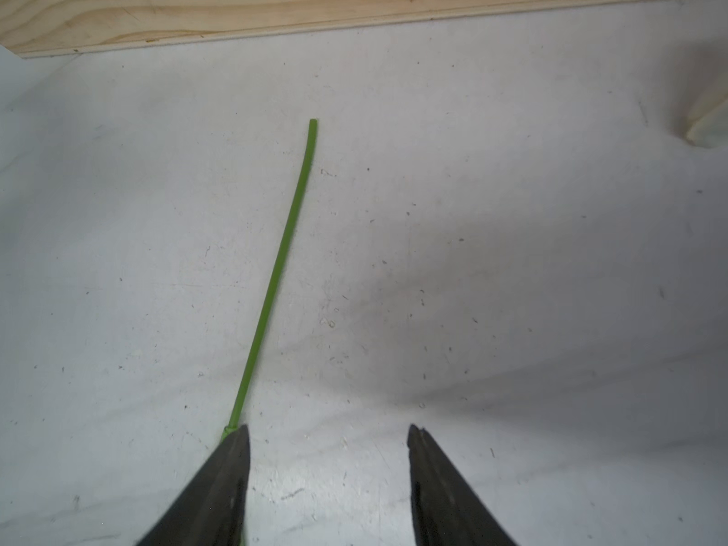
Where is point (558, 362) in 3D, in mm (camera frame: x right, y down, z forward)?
(94, 41, 163)

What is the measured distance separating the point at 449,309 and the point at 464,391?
4.0 cm

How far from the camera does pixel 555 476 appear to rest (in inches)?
6.13

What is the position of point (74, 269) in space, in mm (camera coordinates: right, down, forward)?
(-209, -2, 196)

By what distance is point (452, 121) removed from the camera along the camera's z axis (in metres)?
0.185

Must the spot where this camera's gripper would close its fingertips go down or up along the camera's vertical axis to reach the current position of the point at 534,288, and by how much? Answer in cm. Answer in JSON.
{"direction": "up", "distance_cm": 4.3}

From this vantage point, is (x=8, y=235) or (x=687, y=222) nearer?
(x=687, y=222)

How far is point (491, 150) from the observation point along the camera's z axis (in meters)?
0.181

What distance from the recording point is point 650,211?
16.9cm

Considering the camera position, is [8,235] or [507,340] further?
[8,235]

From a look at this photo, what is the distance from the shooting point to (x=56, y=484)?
0.175 metres

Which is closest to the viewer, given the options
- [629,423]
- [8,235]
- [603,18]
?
[629,423]

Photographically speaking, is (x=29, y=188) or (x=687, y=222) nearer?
(x=687, y=222)

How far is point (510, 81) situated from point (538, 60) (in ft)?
0.058

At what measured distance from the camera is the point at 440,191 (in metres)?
0.180

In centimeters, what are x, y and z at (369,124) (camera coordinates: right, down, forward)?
(0.2, -8.5, 18.9)

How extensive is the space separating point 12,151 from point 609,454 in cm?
43.8

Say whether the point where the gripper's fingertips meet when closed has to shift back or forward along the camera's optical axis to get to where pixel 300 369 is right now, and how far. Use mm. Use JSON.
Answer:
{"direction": "forward", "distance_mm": 78}

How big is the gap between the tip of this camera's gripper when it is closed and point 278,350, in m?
0.090

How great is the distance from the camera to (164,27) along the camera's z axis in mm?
199

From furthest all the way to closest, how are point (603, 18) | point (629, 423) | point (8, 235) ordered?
point (8, 235) > point (603, 18) > point (629, 423)

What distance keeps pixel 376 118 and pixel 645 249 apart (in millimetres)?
152

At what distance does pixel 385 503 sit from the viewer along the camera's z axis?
0.159 m

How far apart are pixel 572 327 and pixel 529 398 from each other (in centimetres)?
3.9

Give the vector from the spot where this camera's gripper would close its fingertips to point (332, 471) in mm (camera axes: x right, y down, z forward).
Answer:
(-6, 49, 69)

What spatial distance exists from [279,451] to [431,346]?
10.1 centimetres

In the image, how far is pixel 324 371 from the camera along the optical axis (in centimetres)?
17.1
